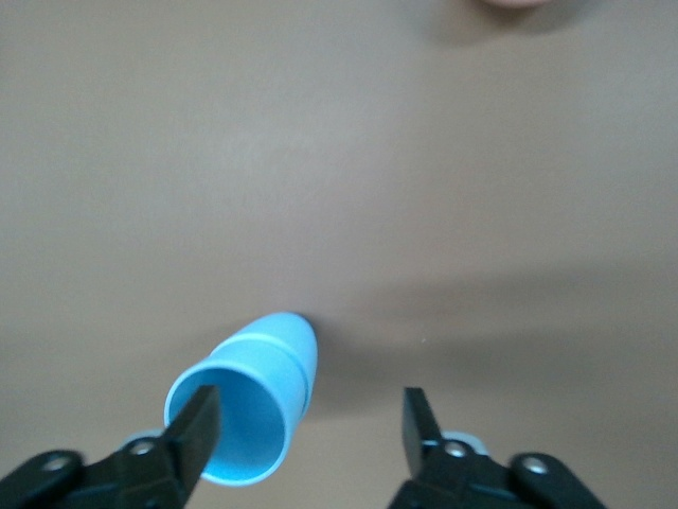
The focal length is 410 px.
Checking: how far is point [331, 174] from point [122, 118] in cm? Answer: 20.3 centimeters
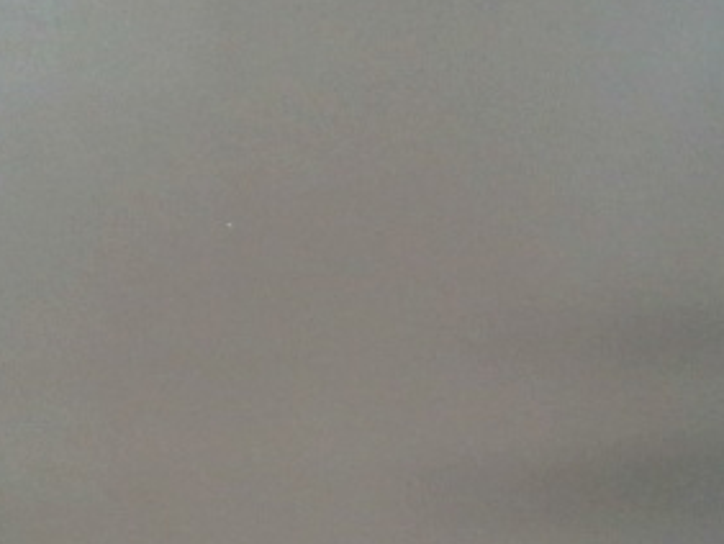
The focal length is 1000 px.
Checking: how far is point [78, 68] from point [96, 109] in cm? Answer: 2.3 centimeters
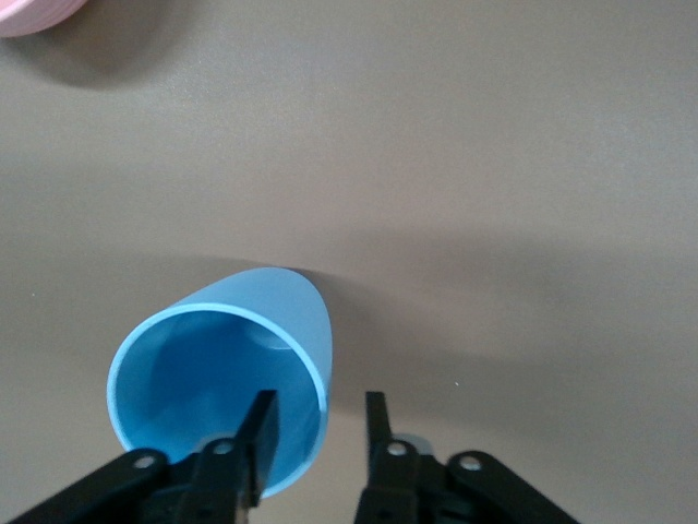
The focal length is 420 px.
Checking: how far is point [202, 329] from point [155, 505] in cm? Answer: 11.3 centimeters
